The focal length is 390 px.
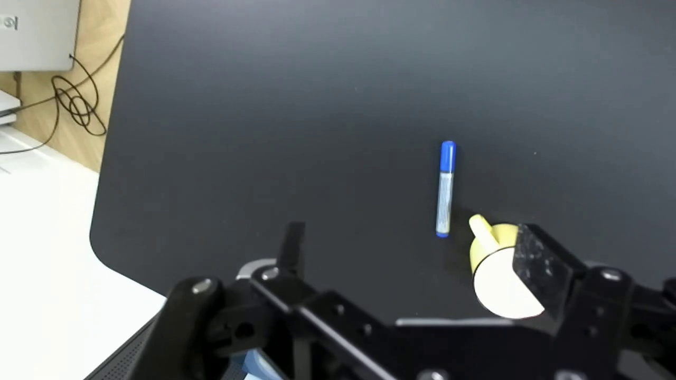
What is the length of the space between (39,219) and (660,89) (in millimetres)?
1611

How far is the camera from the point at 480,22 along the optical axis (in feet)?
1.48

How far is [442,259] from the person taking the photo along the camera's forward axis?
0.55 m

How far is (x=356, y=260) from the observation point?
57.7cm

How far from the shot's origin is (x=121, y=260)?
2.221ft

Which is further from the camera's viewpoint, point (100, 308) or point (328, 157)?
point (100, 308)

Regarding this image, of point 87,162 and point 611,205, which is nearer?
point 611,205

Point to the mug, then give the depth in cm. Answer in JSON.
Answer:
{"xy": [501, 282], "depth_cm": 43.7}

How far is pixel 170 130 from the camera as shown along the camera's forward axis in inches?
22.91

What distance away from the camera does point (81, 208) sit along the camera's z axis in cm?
139.3

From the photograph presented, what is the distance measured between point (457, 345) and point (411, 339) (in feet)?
0.05

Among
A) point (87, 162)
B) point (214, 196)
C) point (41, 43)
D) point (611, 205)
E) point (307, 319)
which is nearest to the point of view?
point (307, 319)

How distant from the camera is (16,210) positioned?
1285 millimetres

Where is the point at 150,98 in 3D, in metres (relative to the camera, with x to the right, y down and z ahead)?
(-0.281, -0.138, 0.574)

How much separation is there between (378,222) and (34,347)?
97.5 cm

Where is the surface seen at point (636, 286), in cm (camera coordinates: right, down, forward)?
(9.0, 2.9, 11.7)

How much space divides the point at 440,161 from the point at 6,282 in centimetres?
123.0

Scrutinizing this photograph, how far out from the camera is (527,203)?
501mm
